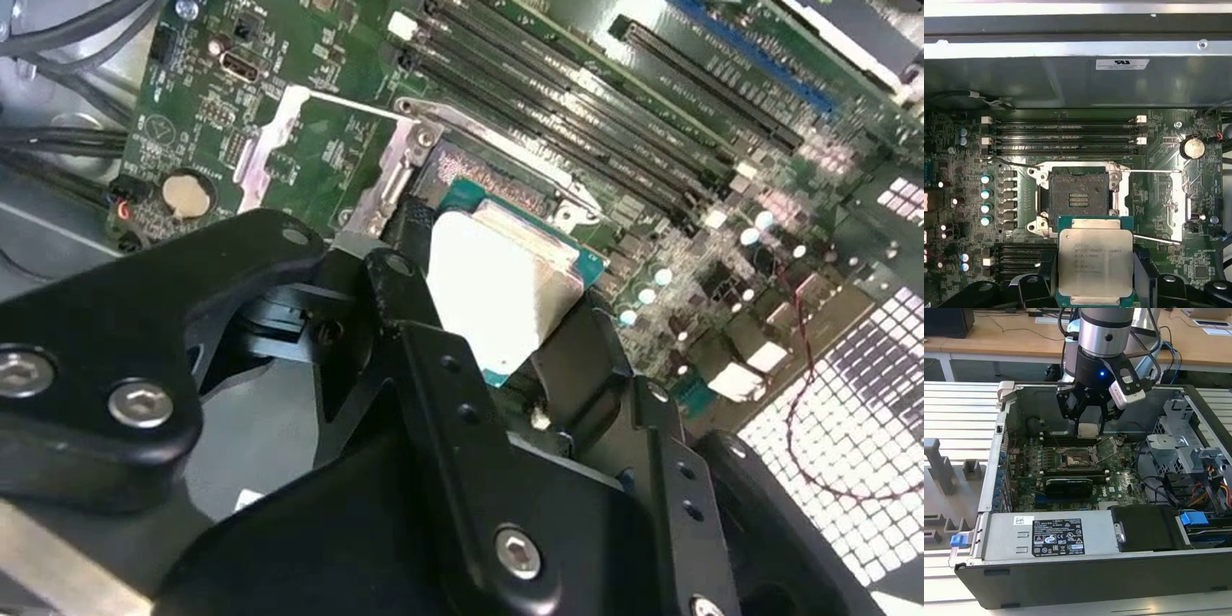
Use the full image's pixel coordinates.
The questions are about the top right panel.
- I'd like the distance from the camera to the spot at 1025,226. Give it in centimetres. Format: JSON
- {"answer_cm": 26.3}
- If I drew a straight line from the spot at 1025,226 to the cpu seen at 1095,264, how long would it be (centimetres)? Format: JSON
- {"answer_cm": 12.8}
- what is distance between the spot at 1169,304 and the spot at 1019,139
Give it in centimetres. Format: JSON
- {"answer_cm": 20.8}
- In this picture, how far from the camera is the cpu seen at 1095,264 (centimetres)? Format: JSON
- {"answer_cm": 15.1}
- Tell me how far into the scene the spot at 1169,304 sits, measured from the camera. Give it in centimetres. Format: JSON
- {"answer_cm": 9.0}
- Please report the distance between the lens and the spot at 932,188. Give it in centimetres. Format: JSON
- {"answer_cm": 25.9}
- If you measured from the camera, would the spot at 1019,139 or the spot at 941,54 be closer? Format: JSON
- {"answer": "spot at 941,54"}
